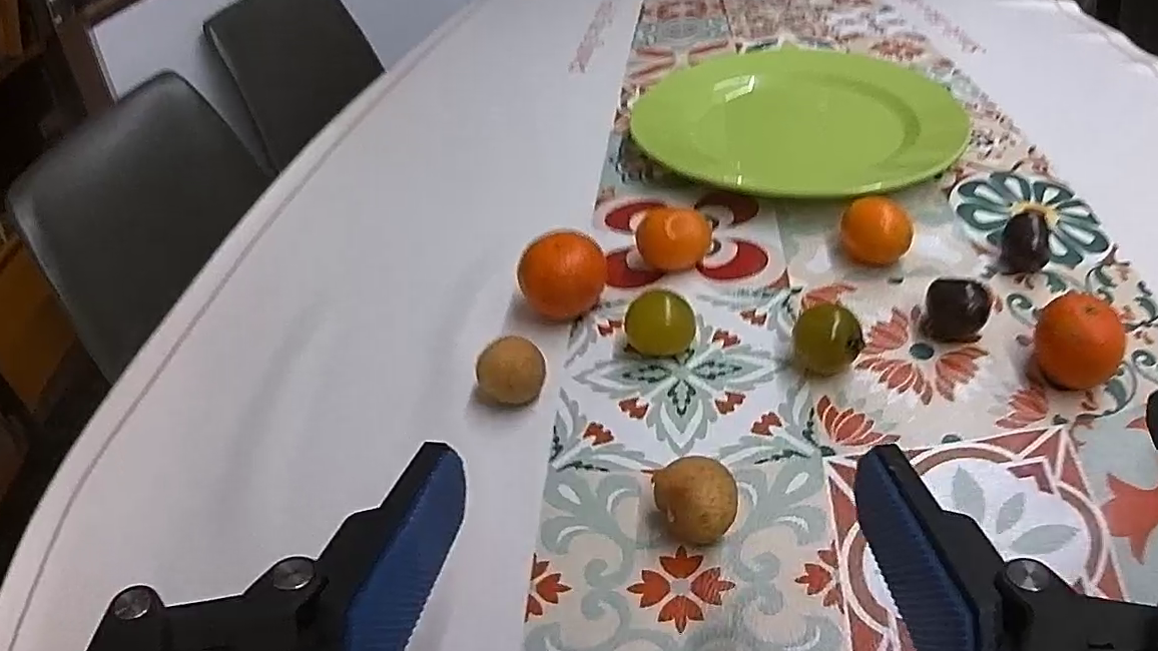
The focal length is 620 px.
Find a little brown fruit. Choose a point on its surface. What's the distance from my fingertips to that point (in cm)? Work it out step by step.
Where the fingertips would meet: pixel (658, 449), depth ≈ 13.1 cm
Little brown fruit: pixel (694, 498), depth ≈ 17.4 cm
Forward = object depth - fingertip depth = 17.4 - 13.1 = 4.3 cm
Right of the fingertips ≈ 1.1 cm
Down from the fingertips ≈ 2.7 cm
Distance = √(forward² + right² + down²) = √(4.3² + 1.1² + 2.7²) = 5.2 cm
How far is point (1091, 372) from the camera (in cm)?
19.4
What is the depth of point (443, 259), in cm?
32.7
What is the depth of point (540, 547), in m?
0.191
